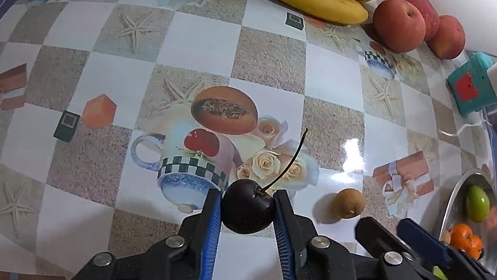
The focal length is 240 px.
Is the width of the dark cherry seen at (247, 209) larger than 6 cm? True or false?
false
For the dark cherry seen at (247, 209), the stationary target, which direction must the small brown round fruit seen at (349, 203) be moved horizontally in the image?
left
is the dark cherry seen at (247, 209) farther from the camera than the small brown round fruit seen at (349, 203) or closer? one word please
closer
